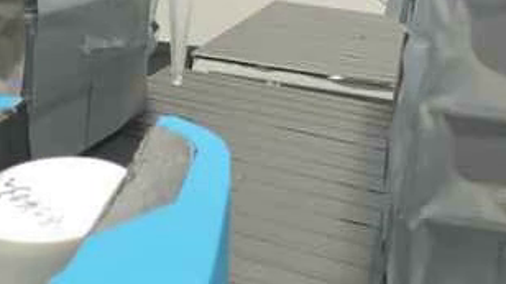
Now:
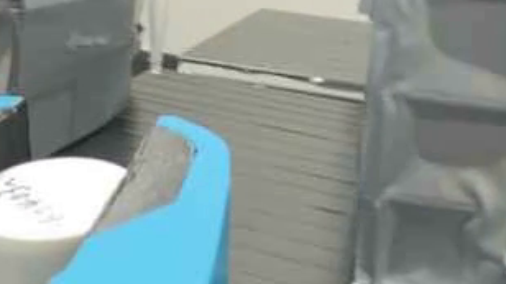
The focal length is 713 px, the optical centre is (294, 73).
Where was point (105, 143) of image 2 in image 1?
[116, 146]
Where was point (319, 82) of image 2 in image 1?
[338, 80]
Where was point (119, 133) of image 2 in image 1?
[130, 136]
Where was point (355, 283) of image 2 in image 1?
out of view
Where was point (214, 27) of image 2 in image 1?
[225, 17]
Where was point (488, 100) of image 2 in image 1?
out of view
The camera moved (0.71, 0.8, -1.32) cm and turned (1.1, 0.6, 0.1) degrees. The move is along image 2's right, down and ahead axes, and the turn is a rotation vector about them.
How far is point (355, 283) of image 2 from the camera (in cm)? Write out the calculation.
Match in image 1: out of view, so can't triangulate
Depth ≈ 24.5 cm
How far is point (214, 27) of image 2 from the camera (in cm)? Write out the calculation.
Match in image 1: (225, 17)
Lens distortion: small
Corrected for the turn = (225, 17) rotated by (-1.1, -0.6, -0.1) degrees = (217, 31)
Shift in y = 31 − 27 = 4 px, too small to triangulate
Depth ≈ 127.2 cm
